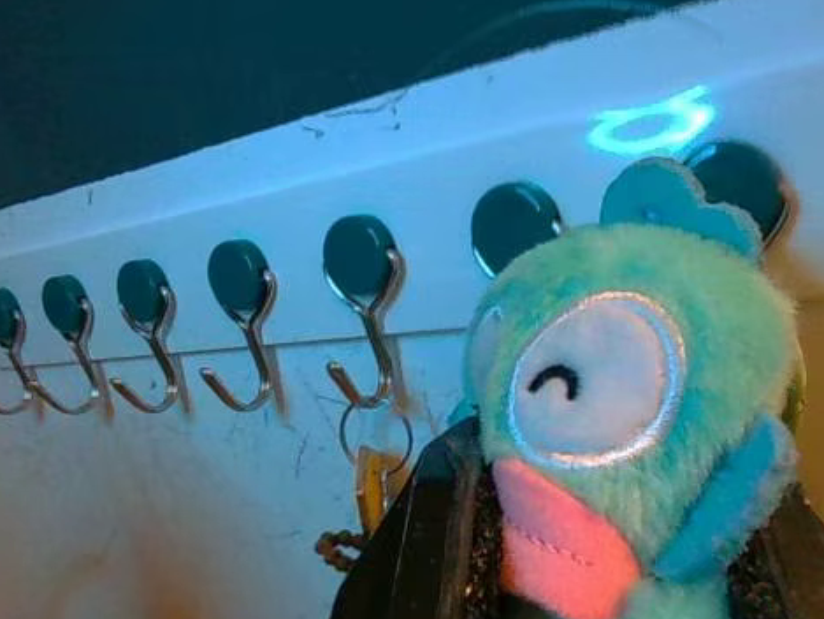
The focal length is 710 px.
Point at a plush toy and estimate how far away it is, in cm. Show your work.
Position in the image: (633, 352)
Edges: (492, 468), (791, 468)
Span in the image = 791 - 492 = 299 px
Real span ≈ 3.1 cm
Depth = focal length * real span / span in the image = 710 * 3.1 / 299 = 7.4 cm
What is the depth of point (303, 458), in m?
0.191
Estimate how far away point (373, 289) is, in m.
0.161
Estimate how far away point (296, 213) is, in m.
0.172
